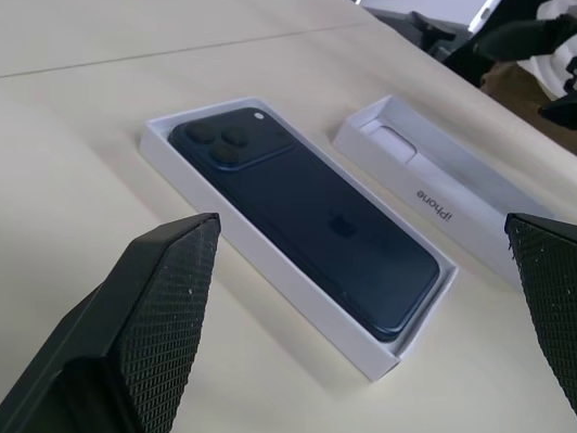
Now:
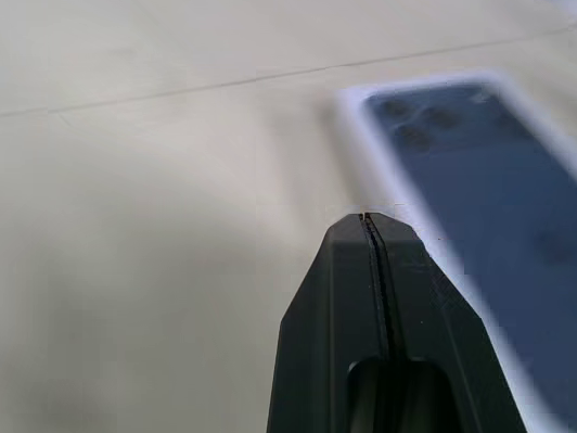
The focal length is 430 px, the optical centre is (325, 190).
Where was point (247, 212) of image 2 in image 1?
[15, 205]
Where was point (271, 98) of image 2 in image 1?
[47, 94]
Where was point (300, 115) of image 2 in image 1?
[80, 110]
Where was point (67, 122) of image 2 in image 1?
out of view
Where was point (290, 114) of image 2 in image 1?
[68, 109]
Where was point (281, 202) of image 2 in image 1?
[54, 192]
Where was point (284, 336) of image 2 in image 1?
on the gripper
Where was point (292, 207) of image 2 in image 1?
[66, 196]
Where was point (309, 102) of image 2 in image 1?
[90, 97]
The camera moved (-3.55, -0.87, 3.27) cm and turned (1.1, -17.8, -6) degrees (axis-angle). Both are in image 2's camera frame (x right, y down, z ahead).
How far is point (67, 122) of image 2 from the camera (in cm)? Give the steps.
Same point in image 1: out of view, so can't triangulate
Depth ~ 16.5 cm
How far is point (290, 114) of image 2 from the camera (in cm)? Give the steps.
Same point in image 1: (68, 109)
Lens distortion: small
Corrected for the turn = (68, 109) rotated by (-1.1, 17.8, 6) degrees = (233, 110)
Disparity in x = 233 - 290 = -57 px
Pixels from centre = 233 - 325 = -92 px
Depth = (focal length * move right - pixels from centre * move ahead) / disparity = (430 * (-3.55) - (-92) * 3.27) / (-57) = (-1526.5 - (-300.84)) / (-57) = -1225.66 / (-57) = 21.5 cm
